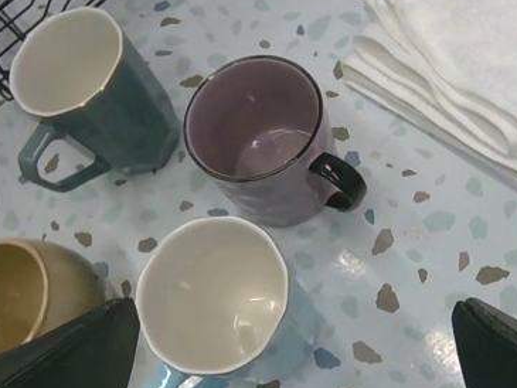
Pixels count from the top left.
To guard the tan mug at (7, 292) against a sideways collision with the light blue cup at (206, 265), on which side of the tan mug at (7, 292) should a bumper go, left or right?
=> Right.
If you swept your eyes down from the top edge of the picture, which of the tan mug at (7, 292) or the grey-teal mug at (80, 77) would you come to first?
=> The grey-teal mug.
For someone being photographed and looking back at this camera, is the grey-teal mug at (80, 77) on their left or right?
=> Right.
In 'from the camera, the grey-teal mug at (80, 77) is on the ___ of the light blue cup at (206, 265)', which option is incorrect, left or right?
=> Right.
